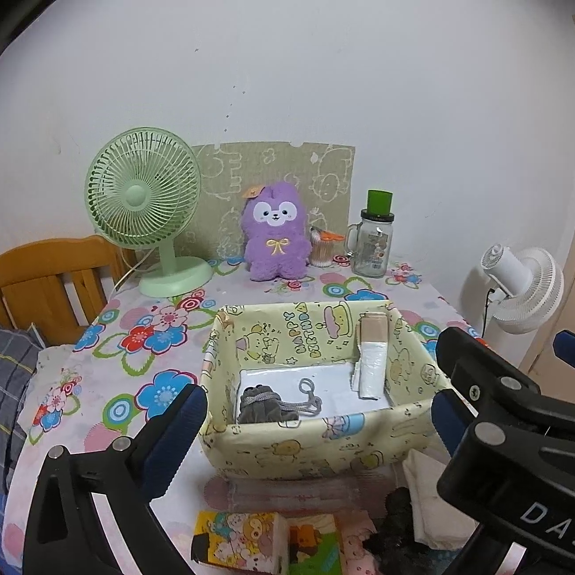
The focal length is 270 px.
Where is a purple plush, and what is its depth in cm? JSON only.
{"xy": [274, 218], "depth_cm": 52.1}
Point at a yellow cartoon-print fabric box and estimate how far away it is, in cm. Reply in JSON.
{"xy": [264, 336], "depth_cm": 29.4}
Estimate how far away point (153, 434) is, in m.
0.069
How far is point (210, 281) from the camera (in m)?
0.532
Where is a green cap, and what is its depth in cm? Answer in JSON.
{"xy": [377, 198], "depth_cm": 50.4}
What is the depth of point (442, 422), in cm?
8.1
